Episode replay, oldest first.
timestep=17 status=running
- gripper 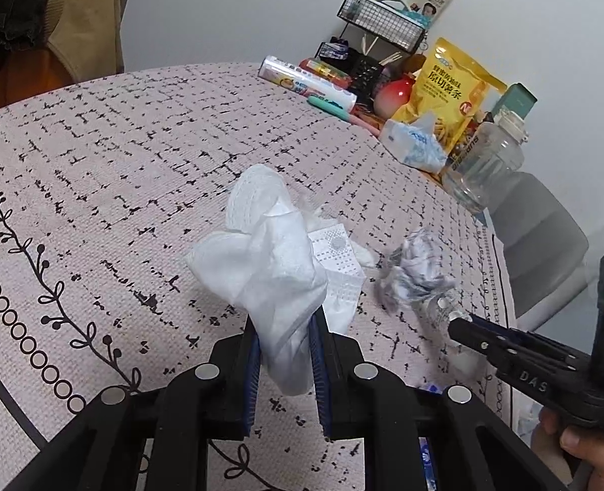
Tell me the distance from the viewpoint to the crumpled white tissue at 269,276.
9.8 centimetres
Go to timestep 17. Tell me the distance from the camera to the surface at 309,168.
36.6 centimetres
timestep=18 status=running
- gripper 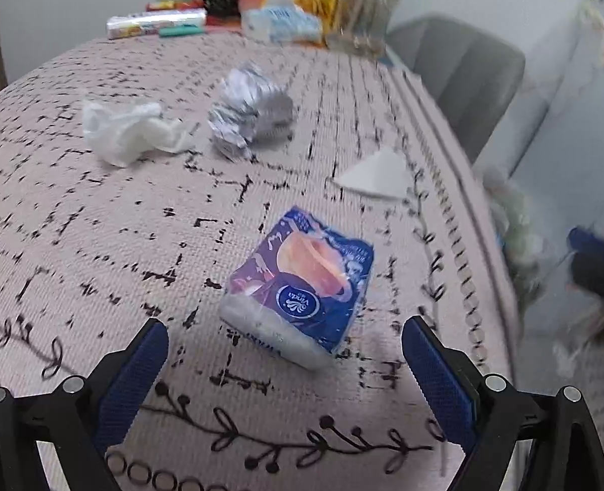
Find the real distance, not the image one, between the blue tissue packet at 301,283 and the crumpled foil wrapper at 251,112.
12.2 centimetres
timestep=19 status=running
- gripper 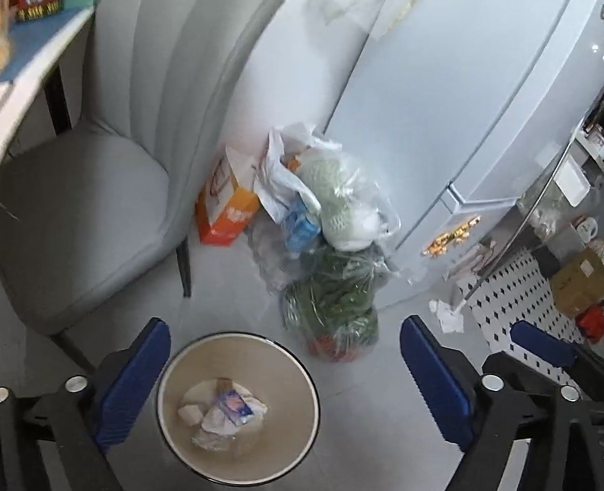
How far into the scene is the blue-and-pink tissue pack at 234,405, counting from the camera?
55.9 centimetres
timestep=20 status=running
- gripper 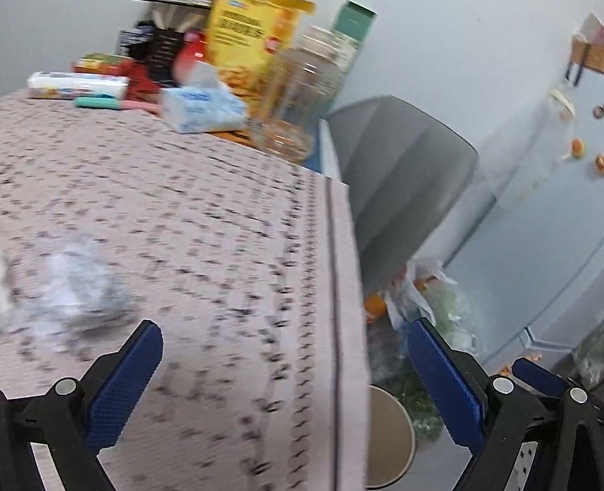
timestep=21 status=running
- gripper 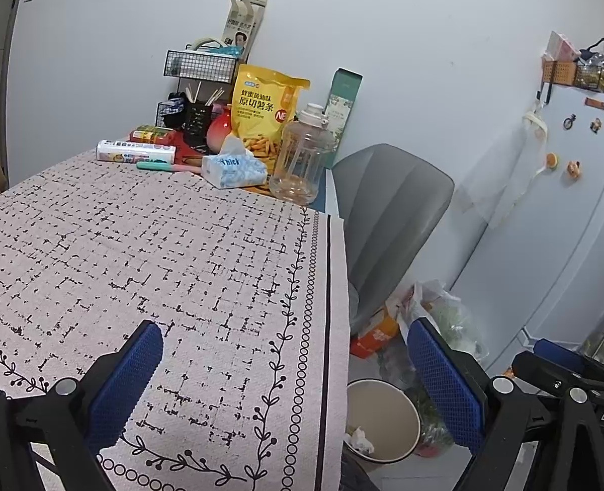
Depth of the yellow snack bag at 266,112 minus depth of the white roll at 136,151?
15.3 centimetres
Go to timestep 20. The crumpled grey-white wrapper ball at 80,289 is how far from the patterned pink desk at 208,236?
13.9 centimetres
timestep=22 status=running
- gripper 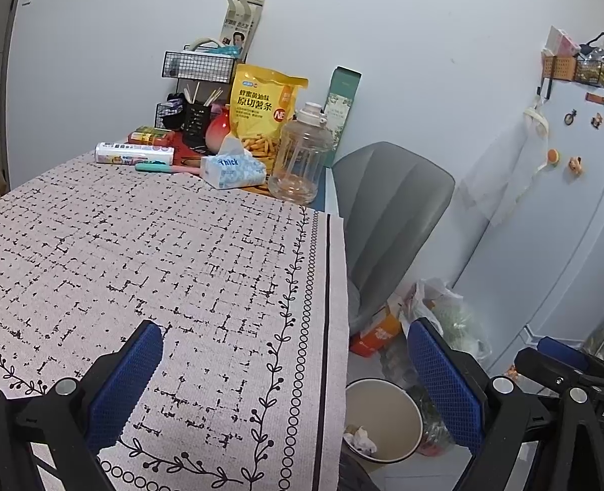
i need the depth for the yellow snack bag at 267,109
77.7 centimetres
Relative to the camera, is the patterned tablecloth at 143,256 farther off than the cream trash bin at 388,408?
no
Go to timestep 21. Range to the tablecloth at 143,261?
39.6 centimetres
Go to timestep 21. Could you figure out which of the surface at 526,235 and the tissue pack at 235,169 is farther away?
the surface at 526,235
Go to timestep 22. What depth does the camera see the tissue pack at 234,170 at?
65.9 centimetres
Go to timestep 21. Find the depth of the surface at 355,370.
126.8 centimetres
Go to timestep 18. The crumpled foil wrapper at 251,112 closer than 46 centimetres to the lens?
yes
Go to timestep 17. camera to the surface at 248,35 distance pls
101.2 centimetres
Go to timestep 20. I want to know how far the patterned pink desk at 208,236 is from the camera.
30.0 centimetres
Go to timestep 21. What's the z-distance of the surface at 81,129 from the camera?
110.6 centimetres
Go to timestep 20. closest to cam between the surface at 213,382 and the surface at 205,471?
the surface at 205,471
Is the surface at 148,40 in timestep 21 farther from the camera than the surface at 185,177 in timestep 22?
yes
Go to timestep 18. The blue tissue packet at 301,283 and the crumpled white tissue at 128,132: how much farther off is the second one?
2.2 centimetres
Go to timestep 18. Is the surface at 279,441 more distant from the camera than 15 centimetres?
no
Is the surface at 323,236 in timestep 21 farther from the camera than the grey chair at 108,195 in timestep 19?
yes
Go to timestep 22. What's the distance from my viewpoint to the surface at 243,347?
33.7 centimetres
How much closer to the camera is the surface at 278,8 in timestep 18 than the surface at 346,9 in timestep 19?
16.2 centimetres
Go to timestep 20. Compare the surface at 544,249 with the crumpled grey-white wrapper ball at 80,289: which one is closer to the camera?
the crumpled grey-white wrapper ball at 80,289
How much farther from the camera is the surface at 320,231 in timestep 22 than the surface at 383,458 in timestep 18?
52.3 centimetres
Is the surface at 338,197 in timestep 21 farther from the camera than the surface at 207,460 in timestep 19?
yes
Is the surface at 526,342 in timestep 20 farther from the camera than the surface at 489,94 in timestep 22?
no
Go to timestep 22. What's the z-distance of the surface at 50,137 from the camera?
112.2 centimetres
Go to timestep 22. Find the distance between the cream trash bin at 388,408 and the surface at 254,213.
62.3 centimetres
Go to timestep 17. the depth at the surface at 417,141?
52.2 centimetres
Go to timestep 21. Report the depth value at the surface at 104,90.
101.8 centimetres
